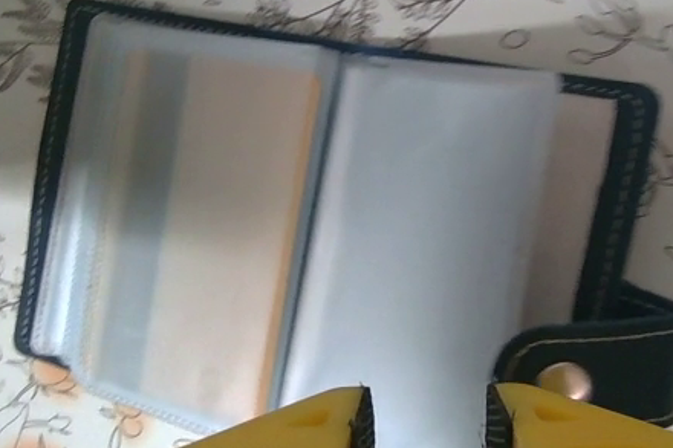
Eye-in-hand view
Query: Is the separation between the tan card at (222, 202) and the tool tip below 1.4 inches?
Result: No
